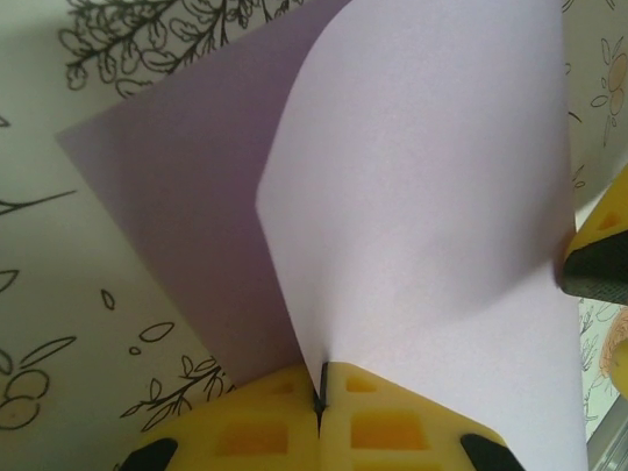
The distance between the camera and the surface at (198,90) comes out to 6.3 cm.
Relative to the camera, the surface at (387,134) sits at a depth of 8.7 cm.
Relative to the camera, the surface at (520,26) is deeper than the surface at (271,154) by 2.9 cm.
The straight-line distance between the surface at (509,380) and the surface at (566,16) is 11.1 cm.
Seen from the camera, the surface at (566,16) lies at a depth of 11.6 cm.
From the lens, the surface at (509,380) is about 15.1 cm away.
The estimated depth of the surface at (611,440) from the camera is 26.8 cm.
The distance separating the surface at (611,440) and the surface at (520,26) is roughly 26.8 cm.
